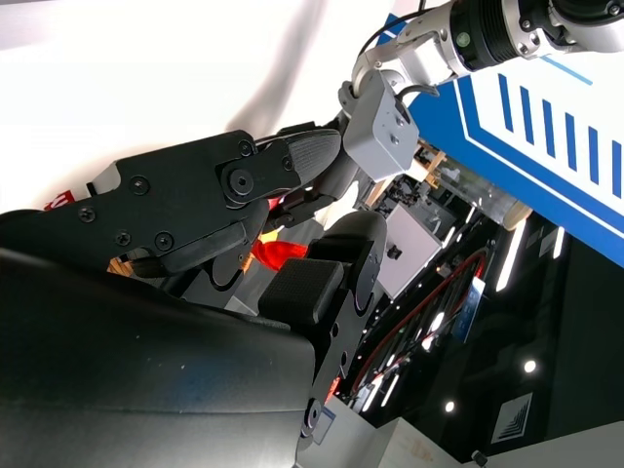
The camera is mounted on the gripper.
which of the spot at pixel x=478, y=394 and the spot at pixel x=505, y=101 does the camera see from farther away spot at pixel x=478, y=394
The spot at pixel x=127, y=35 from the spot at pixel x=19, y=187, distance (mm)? 112
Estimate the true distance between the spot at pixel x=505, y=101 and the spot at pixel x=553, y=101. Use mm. 112
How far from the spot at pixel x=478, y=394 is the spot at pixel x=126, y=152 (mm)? 3689
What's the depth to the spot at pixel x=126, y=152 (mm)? 293
